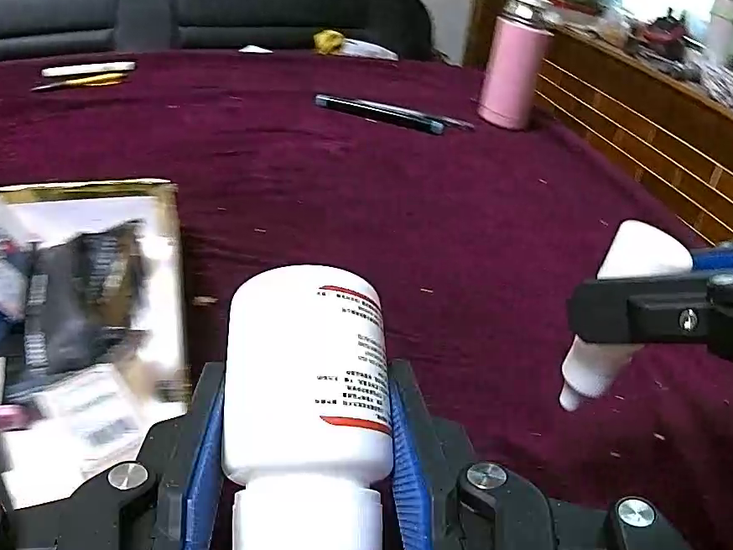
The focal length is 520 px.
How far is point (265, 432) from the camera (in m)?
0.084
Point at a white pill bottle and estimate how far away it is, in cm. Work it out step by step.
Pixel: (308, 378)
Opposite edges: (225, 413), (390, 413)
Span in the image = 390 − 225 = 165 px
True span ≈ 3.0 cm
Distance = focal length × true span / span in the image = 520 × 3.0 / 165 = 9.5 cm
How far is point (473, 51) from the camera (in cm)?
171.5
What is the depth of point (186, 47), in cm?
142.7
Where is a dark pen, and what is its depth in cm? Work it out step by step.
Pixel: (378, 113)
Opposite edges: (314, 98), (443, 128)
Span in the image = √((443 − 314)² + (128 − 98)²) = 132 px
True span ≈ 15.4 cm
Distance = focal length × true span / span in the image = 520 × 15.4 / 132 = 60.7 cm
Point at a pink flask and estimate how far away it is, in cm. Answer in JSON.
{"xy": [512, 68], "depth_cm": 57.2}
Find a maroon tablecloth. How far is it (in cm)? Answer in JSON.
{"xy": [383, 202], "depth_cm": 41.4}
